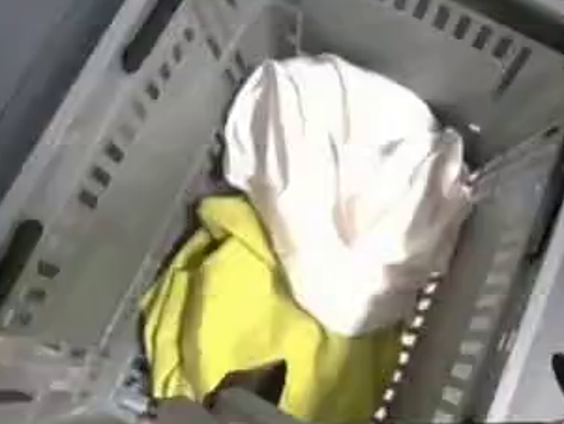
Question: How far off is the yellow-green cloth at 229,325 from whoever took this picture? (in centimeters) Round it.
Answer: 51 cm

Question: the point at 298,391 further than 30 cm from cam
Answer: yes

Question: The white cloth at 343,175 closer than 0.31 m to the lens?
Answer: no

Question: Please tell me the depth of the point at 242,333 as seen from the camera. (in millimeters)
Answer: 508 mm

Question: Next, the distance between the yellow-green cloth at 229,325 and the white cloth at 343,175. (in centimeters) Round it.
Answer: 15 cm

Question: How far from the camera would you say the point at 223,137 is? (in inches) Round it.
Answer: 23 in

